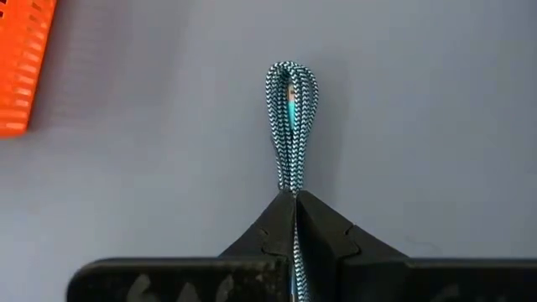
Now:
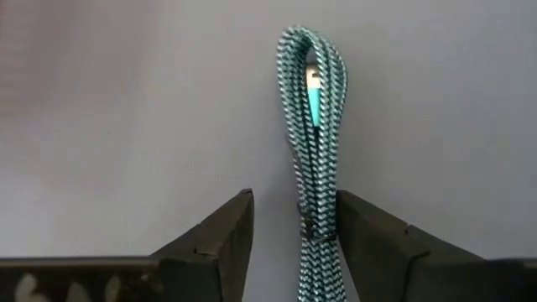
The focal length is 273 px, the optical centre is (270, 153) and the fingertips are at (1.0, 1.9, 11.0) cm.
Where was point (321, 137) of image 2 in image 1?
[294, 140]
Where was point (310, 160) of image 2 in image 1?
[286, 154]
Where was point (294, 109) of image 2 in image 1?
[276, 119]
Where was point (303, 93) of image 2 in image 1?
[284, 106]
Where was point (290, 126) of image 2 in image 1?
[273, 131]
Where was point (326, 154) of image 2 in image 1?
[297, 151]
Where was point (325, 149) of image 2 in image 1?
[296, 148]
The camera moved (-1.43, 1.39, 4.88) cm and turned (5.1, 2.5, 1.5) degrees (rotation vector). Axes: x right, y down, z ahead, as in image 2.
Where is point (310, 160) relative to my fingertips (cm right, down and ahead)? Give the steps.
Same point in image 1: (286, 154)
Lens distortion: small
Without the rotation = (286, 154) rotated by (-5.1, -2.5, -1.5) degrees = (274, 178)
Shift in x = 274 - 310 = -36 px
Pixels from centre = 274 - 270 = 4 px
Depth = (focal length * move right - pixels from centre * move ahead) / shift = (273 * (-1.43) - 4 * 4.88) / (-36) = (-390.39 - 19.52) / (-36) = -409.91 / (-36) = 11.4 cm
Right of the camera = (x - centre x) * depth / focal length = (310 - 270) * 11.4 / 273 = 1.7 cm
Down from the camera = (y - centre y) * depth / focal length = (160 - 153) * 11.4 / 273 = 0.3 cm
From the fingertips = (right, down, depth) - fingertips = (1.7, 0.3, 11.4) - (1.0, 1.9, 11.0) = (0.7, -1.6, 0.4) cm
Would the fingertips close on that exact spot? maybe
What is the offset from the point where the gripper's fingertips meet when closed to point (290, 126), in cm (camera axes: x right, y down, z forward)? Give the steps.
Same point in image 1: (273, 131)
Lens distortion: small
Without the rotation = (273, 131) rotated by (-5.1, -2.5, -1.5) degrees = (261, 155)
Shift in x = 261 - 290 = -29 px
Pixels from centre = 261 - 270 = -9 px
Depth = (focal length * move right - pixels from centre * move ahead) / shift = (273 * (-1.43) - (-9) * 4.88) / (-29) = (-390.39 - (-43.92)) / (-29) = -346.47 / (-29) = 11.9 cm
Right of the camera = (x - centre x) * depth / focal length = (290 - 270) * 11.9 / 273 = 0.9 cm
Down from the camera = (y - centre y) * depth / focal length = (126 - 153) * 11.9 / 273 = -1.2 cm
From the fingertips = (right, down, depth) - fingertips = (0.9, -1.2, 11.9) - (1.0, 1.9, 11.0) = (-0.1, -3.1, 0.9) cm
Would the fingertips close on that exact spot? no
